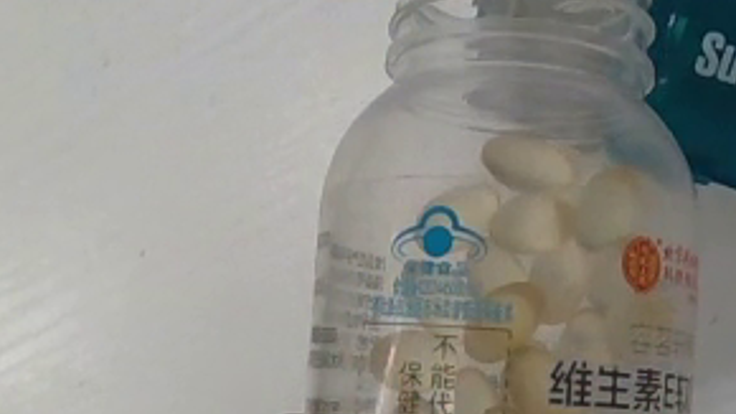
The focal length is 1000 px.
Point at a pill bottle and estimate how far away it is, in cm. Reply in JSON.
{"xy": [501, 346], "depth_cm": 11.0}
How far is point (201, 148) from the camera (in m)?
0.206
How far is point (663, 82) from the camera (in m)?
0.162
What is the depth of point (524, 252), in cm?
11.2
